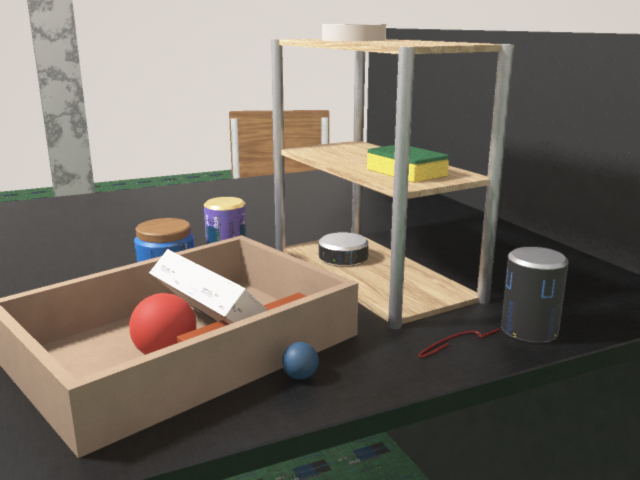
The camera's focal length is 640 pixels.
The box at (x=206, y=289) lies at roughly 78 centimetres from the camera.
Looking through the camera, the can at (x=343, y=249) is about 105 centimetres away.
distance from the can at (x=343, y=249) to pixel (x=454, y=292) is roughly 20 centimetres
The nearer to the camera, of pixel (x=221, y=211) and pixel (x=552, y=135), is pixel (x=221, y=211).
